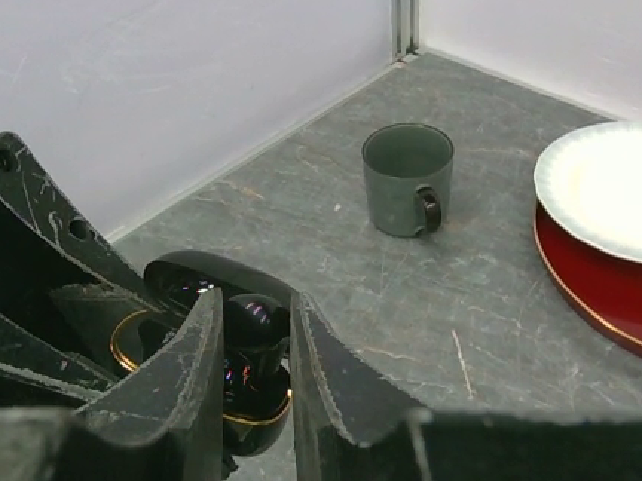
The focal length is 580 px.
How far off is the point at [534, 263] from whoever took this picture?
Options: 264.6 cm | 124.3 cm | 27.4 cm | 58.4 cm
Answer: 58.4 cm
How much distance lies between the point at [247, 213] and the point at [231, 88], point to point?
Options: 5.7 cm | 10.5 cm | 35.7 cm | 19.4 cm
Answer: 19.4 cm
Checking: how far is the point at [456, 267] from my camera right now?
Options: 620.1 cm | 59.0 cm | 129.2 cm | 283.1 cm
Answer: 59.0 cm
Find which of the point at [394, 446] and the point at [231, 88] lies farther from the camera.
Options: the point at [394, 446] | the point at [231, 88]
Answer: the point at [231, 88]
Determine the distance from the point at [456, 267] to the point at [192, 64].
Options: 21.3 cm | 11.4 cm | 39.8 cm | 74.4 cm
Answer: 39.8 cm
